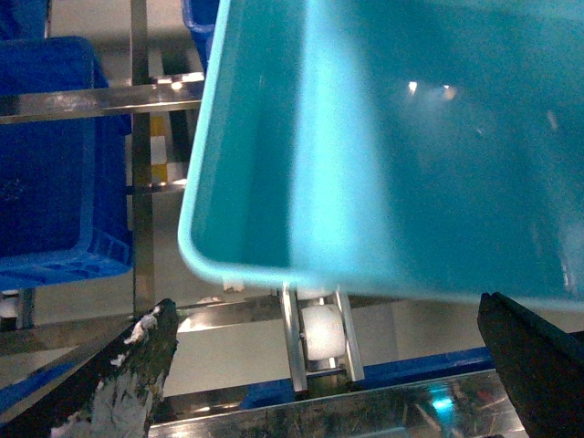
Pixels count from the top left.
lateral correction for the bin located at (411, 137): Right: 2.7 inches
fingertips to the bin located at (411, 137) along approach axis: 6.5 inches
